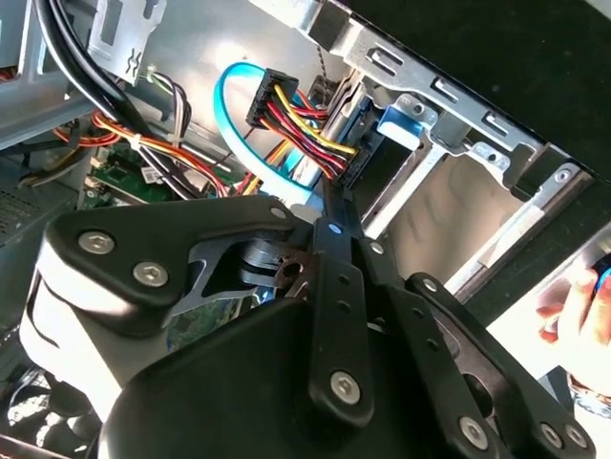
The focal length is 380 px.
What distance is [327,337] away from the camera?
0.074 m

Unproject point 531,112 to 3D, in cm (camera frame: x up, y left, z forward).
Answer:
(3.8, -7.4, 12.2)

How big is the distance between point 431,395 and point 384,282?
4.3cm

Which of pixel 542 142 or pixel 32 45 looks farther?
pixel 32 45

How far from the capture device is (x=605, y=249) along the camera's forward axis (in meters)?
0.328

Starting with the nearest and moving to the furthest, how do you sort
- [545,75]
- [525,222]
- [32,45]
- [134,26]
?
[545,75] < [525,222] < [32,45] < [134,26]

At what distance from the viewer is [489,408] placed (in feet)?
0.307

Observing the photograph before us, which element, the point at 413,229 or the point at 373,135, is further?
the point at 413,229

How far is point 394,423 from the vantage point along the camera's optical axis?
0.070 metres

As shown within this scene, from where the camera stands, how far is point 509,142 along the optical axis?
0.133 m

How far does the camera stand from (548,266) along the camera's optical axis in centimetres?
15.0

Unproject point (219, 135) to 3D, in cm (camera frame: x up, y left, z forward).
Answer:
(7.7, 7.2, 31.7)

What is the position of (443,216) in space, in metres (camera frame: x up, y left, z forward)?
(0.007, -0.092, 0.250)

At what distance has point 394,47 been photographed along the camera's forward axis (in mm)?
120

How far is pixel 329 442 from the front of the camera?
0.203ft

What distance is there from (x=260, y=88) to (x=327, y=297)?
104mm

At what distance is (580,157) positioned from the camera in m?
0.127

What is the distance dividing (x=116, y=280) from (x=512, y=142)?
13.2 cm

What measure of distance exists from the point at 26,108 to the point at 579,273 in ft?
1.421

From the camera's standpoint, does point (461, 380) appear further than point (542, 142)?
No

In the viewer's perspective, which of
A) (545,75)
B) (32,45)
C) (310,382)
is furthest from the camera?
(32,45)

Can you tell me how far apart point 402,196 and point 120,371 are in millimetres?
129

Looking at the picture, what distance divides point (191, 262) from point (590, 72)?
130mm
